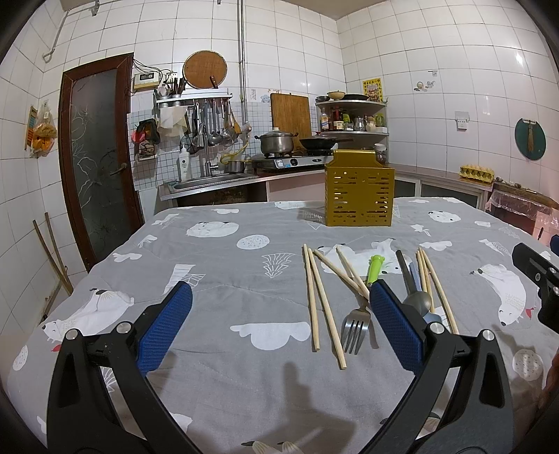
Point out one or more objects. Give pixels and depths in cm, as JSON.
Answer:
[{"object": "yellow slotted utensil holder", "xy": [359, 193], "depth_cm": 43.5}, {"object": "bear-printed tablecloth", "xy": [217, 272], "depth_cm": 30.7}, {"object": "green-handled fork", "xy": [357, 320], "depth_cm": 20.0}, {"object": "dark spoon", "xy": [416, 297], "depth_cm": 20.2}]

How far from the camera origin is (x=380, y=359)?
15.0 centimetres

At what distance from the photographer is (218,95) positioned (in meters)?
1.406

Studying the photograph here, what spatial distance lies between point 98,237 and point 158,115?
1.077 meters

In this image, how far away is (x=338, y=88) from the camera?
6.880 feet

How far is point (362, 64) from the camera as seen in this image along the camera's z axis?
6.025 ft

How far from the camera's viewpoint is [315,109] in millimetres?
1996

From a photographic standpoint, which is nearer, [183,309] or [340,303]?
[183,309]

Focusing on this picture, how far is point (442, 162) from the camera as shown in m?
1.508

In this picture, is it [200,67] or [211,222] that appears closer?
[211,222]

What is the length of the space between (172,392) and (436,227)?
0.553 meters

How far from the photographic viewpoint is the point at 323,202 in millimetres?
612

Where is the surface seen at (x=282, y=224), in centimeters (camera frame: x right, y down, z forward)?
(0.6, 0.3, 48.7)

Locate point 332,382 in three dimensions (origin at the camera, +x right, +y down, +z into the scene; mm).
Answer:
(43, 131, 138)

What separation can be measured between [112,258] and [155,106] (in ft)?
4.635

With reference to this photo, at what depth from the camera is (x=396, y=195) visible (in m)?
1.508

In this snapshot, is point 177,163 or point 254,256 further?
point 177,163

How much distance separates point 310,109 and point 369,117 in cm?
62.5
